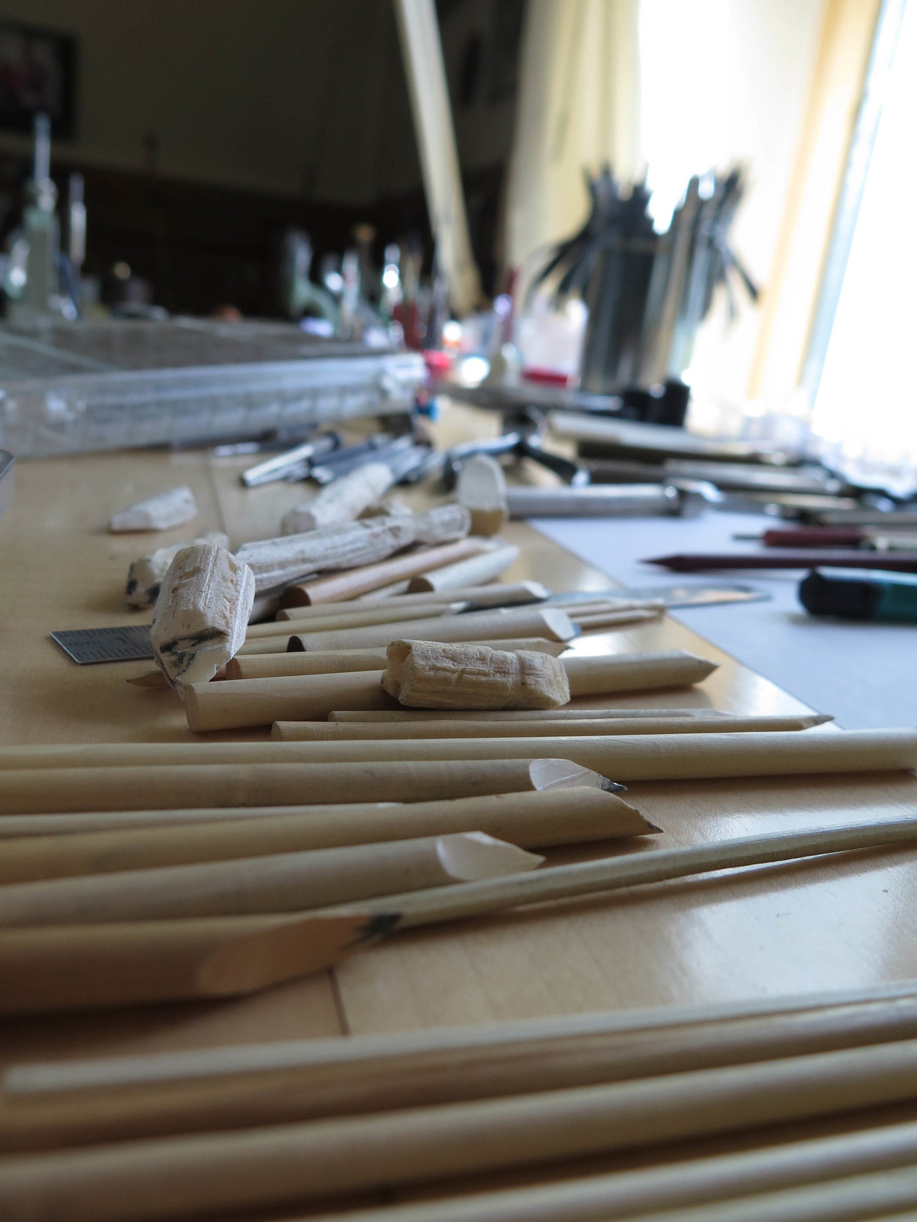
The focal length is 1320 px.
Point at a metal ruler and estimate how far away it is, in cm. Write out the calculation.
Pixel: (105, 644)
Opposite edges: (55, 643), (149, 643)
Size in pixels = 149 - 55 = 94 px
Actual size ≈ 2.8 cm
Depth = focal length × actual size / size in pixels = 1320 × 2.8 / 94 = 39.3 cm
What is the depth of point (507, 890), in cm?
28.9
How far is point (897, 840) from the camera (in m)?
0.34
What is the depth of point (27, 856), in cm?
27.8
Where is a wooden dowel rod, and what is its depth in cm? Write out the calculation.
Pixel: (545, 727)
Opposite edges: (285, 731), (828, 720)
Size in pixels = √((828 - 285)² + (731 - 720)²) = 543 px
Actual size ≈ 14.5 cm
Depth = focal length × actual size / size in pixels = 1320 × 14.5 / 543 = 35.2 cm
